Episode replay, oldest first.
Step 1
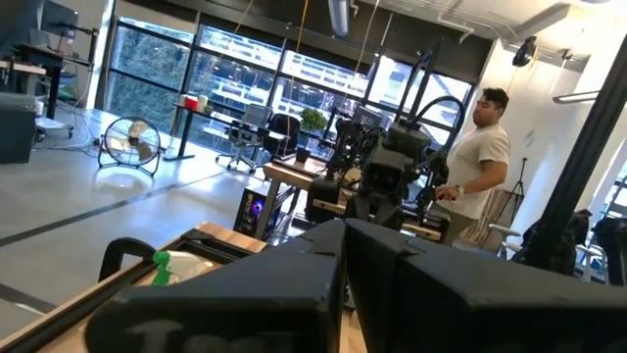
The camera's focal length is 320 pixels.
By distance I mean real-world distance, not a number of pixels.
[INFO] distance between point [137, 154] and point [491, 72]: 4.9 meters.
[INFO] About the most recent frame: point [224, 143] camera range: 5.2 meters.
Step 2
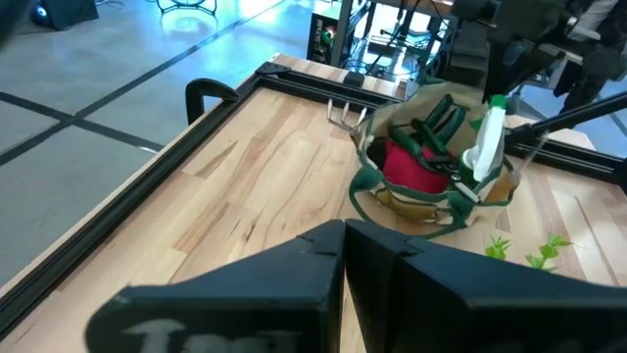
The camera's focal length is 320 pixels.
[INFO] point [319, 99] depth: 0.7 meters.
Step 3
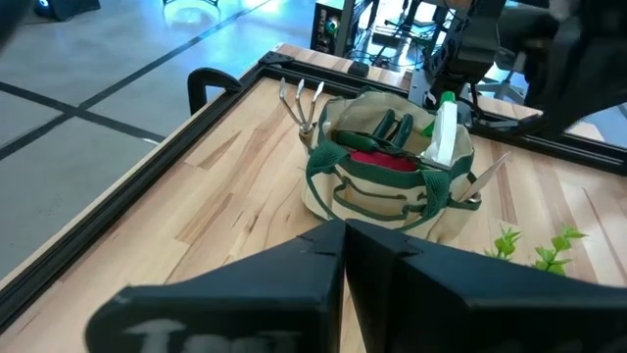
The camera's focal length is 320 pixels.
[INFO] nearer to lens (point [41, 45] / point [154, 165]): Point [154, 165].
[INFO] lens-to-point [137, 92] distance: 2.1 meters.
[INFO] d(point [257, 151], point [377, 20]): 2.9 meters.
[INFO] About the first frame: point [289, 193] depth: 3.0 meters.
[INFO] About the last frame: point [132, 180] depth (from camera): 0.4 meters.
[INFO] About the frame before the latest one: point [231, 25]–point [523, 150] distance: 3.4 meters.
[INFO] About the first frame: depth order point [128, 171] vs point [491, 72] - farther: Point [491, 72].
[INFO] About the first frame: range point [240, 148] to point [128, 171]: 1.7 meters.
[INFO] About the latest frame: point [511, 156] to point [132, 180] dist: 0.6 meters.
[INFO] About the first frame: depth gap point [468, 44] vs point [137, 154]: 1.0 meters.
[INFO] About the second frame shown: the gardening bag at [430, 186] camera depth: 0.4 meters.
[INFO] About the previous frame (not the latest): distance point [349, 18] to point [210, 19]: 2.2 meters.
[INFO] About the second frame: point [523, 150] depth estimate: 0.6 meters.
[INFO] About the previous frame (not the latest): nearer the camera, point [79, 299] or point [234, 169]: Point [79, 299].
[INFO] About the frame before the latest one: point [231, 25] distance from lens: 3.3 meters.
